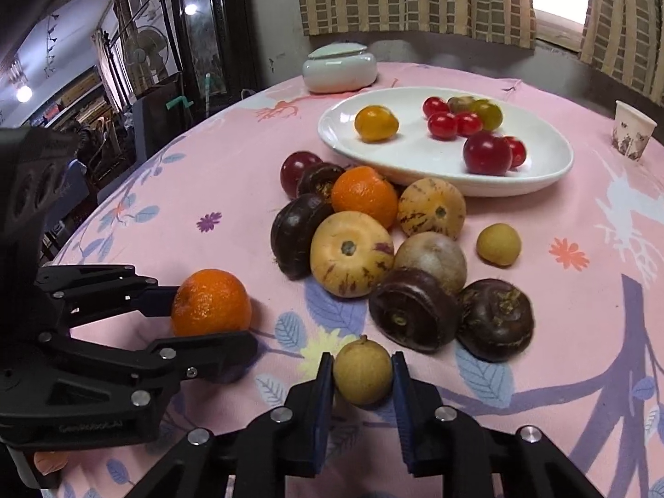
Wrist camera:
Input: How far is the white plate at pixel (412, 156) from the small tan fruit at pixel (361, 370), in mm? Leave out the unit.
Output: 206
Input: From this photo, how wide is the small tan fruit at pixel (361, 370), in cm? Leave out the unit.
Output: 2.5
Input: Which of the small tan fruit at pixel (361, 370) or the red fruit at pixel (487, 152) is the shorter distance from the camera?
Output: small tan fruit
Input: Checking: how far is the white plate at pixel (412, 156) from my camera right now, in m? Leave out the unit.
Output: 0.236
